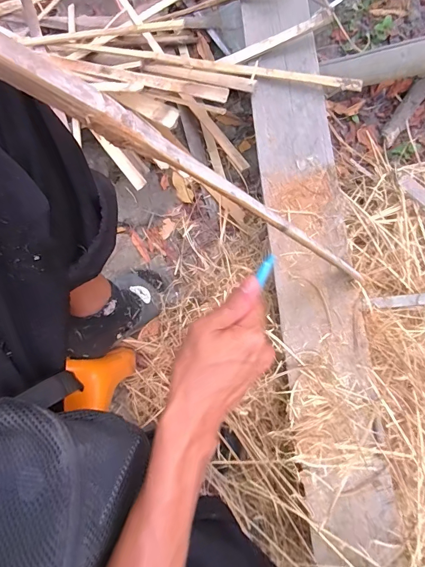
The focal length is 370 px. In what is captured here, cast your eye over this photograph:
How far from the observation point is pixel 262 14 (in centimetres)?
56.2

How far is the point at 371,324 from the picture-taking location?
0.58 meters

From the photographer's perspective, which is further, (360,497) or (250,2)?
(250,2)

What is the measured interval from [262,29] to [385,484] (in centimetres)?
69.4

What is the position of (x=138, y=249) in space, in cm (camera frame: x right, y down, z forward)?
(-14.6, -7.5, 73.4)

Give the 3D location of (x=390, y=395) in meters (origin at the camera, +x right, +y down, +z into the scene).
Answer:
(0.229, 0.139, 0.496)

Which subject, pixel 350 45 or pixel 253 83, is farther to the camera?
pixel 350 45

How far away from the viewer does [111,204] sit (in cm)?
42.0

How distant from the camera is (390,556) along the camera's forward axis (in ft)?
1.52

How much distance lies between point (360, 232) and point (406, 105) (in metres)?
0.31

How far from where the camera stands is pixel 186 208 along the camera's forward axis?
737 mm

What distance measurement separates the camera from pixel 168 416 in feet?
0.99

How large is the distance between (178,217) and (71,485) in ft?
1.74

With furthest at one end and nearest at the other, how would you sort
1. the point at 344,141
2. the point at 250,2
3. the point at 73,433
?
the point at 344,141 → the point at 250,2 → the point at 73,433

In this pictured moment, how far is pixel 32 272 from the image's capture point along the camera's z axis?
296 millimetres

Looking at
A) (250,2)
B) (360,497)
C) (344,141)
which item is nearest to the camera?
(360,497)

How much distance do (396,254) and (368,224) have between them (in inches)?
2.64

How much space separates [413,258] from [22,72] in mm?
614

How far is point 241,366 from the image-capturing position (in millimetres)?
303

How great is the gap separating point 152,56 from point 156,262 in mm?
382

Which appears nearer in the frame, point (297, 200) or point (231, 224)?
point (297, 200)

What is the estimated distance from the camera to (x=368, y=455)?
0.48m

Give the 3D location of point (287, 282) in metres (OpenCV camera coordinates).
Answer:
(0.106, -0.006, 0.523)
